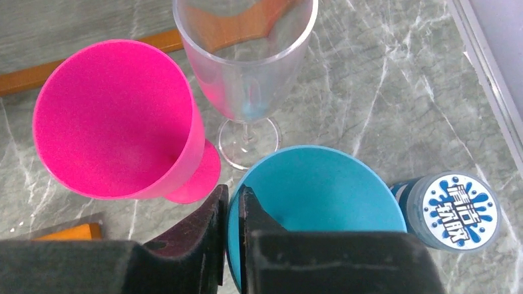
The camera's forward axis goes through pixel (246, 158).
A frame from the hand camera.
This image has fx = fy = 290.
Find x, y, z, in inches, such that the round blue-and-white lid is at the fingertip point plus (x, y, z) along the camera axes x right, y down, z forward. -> (6.9, 0.7, 3.0)
